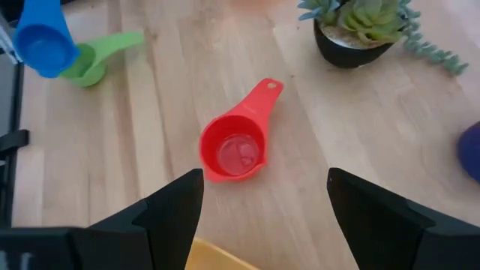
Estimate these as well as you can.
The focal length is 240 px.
**Question:** Which way should you move, and how far in each direction, so you point directly at the blue cup located at column 46, row 48?
[A] right 26.0 cm, then down 5.4 cm
[B] right 26.0 cm, then up 5.4 cm
[C] left 26.0 cm, then down 5.4 cm
[D] left 26.0 cm, then up 5.4 cm
**Answer:** [D] left 26.0 cm, then up 5.4 cm

**Question:** How far should you strafe to line up with the plant located at column 380, row 19?
[A] left 13.6 cm
[B] right 13.6 cm
**Answer:** [B] right 13.6 cm

**Question:** Would the gripper still be short of the plant located at column 380, row 19 after advancing 34 cm in the direction it points?
[A] No
[B] Yes
**Answer:** [A] No

**Question:** What is the up/down distance the TCP must travel in the tool frame to align with the plant located at column 380, row 19?
[A] down 8.2 cm
[B] up 8.2 cm
**Answer:** [B] up 8.2 cm

**Question:** Is the gripper going to be short of the blue cup located at column 46, row 48 even after moving 60 cm in the direction it points?
[A] Yes
[B] No
**Answer:** [B] No

